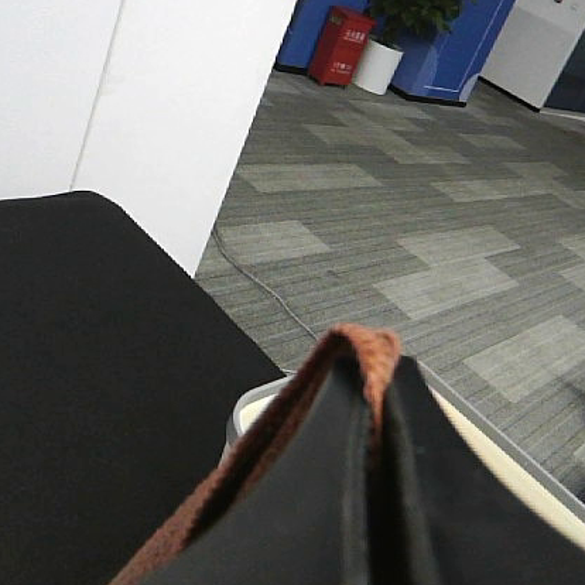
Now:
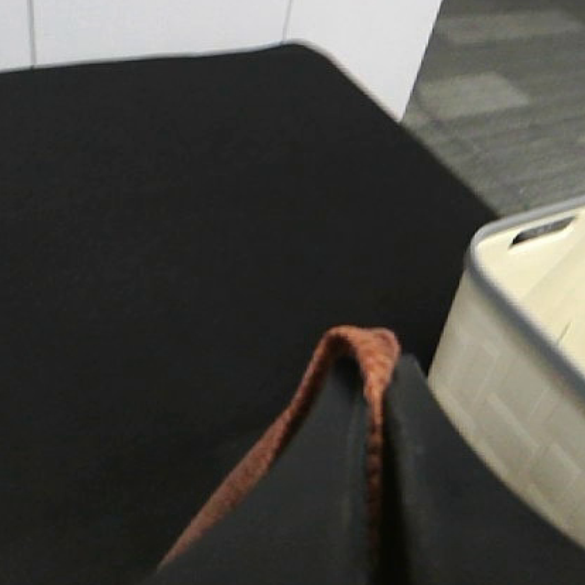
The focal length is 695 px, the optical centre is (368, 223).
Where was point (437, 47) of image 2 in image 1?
[239, 194]
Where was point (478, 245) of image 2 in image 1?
[240, 411]
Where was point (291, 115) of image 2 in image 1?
[71, 267]
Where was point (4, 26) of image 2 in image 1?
out of view
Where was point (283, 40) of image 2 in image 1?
[71, 188]
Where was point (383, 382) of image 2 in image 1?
on the gripper
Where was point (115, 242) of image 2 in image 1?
out of view
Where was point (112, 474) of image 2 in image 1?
out of view
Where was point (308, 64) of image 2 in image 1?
[96, 212]
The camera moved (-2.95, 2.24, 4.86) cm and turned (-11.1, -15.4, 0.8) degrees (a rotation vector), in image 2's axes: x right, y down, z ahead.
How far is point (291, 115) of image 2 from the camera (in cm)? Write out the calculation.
Same point in image 1: (71, 267)
Lens distortion: small
With the camera's turn undone = (71, 267) rotated by (11.1, 15.4, -0.8) degrees = (273, 135)
Parallax in y = 135 - 115 = 20 px
Pixels from centre = 135 - 223 = -88 px
Depth = (focal length * move down - pixels from centre * move ahead) / parallax = (695 * 2.24 - (-88) * 4.86) / 20 = (1556.8 - (-427.68)) / 20 = 1984.48 / 20 = 99.2 cm
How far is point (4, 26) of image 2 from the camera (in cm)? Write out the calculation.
Same point in image 1: out of view, so can't triangulate
Estimated depth: about 88.4 cm
